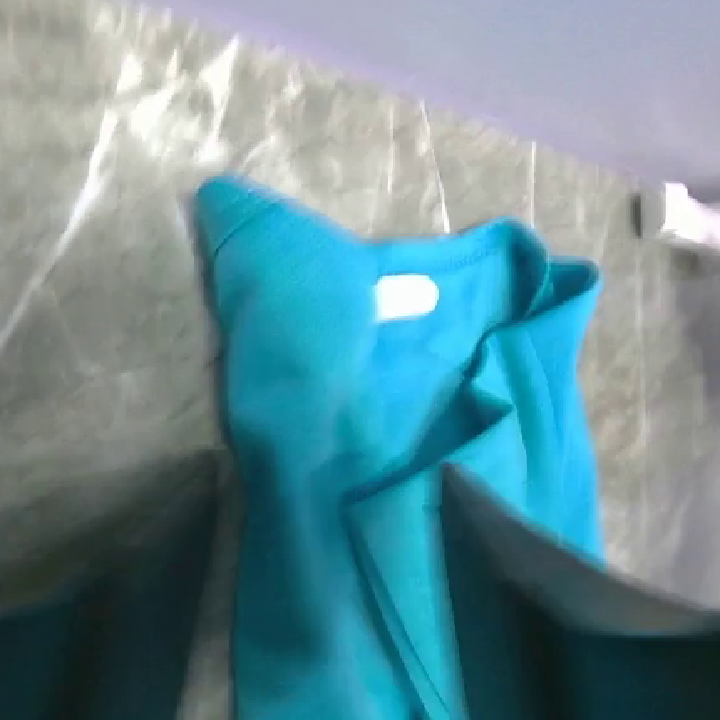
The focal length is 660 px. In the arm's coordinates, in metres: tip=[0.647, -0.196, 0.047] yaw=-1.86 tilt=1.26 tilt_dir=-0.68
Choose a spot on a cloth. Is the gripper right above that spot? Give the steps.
Cloth: pixel (349, 407)
Where the gripper would land: (300, 473)
Gap right in the image ≈ 0.015 m
Gap up in the image ≈ 0.018 m
Image right, in the arm's axes = (cos(yaw), sin(yaw)) = (cos(-1.86), sin(-1.86)) = (-0.285, -0.958)
Image up, in the arm's axes = (-sin(yaw), cos(yaw)) = (0.958, -0.285)
Move = gap right · image right + gap up · image up = 0.015 · (-0.285, -0.958) + 0.018 · (0.958, -0.285) = (0.013, -0.019) m
Target = tip + move = (0.647, -0.196) + (0.013, -0.019) = (0.660, -0.215) m
Distance to move = √(0.013² + (-0.019)²) = 0.023 m
Lined up (within 0.02 m)? 0.023 ≥ 0.02, so no
